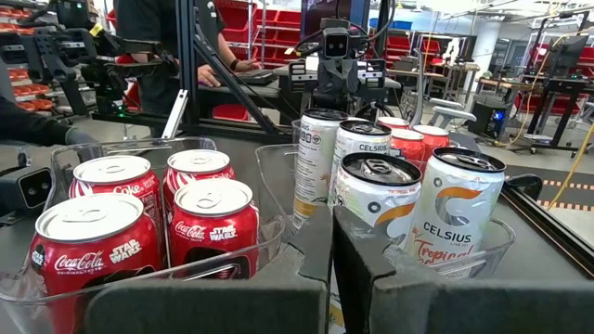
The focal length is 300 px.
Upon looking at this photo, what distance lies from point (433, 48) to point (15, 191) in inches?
183.97

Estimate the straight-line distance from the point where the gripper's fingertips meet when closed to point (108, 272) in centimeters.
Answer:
14.4

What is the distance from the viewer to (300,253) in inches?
2.73

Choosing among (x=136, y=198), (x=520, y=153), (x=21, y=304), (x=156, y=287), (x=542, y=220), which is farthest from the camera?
(x=520, y=153)

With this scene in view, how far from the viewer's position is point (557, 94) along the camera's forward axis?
11.844ft

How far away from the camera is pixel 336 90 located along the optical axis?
1.691ft

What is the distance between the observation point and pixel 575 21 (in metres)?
3.684

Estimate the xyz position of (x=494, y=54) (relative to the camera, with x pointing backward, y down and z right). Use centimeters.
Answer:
(-408.8, -157.2, 267.3)

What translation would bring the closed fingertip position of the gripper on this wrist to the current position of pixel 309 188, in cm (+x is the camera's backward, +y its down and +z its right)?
(-21.0, 0.3, 0.0)

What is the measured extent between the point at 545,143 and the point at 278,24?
11.942 ft

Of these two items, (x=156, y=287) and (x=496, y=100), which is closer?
(x=156, y=287)

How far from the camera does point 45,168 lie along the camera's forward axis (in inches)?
16.08

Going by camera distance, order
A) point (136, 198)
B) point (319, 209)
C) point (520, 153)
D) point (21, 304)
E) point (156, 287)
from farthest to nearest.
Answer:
point (520, 153) → point (136, 198) → point (21, 304) → point (319, 209) → point (156, 287)

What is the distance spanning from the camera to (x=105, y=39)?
606 mm

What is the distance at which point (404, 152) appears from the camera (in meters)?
0.424

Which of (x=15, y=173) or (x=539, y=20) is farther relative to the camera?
(x=539, y=20)

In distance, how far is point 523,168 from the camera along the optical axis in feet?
10.268

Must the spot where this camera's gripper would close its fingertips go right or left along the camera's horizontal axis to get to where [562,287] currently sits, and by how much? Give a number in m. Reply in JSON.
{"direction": "right", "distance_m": 0.020}

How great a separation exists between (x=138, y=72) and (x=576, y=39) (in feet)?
15.073

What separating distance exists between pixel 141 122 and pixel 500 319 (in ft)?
3.064

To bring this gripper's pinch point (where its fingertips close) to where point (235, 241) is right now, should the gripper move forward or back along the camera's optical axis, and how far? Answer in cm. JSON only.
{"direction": "forward", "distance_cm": 9.8}

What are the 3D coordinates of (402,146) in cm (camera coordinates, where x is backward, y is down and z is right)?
(-42.5, -3.2, 14.5)

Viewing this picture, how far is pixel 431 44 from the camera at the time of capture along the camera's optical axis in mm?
4119

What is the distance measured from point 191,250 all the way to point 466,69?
465.6cm

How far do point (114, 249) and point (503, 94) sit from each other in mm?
5018

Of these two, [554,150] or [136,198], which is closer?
[136,198]

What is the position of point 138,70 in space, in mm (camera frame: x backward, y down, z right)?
(-701, -230, -380)
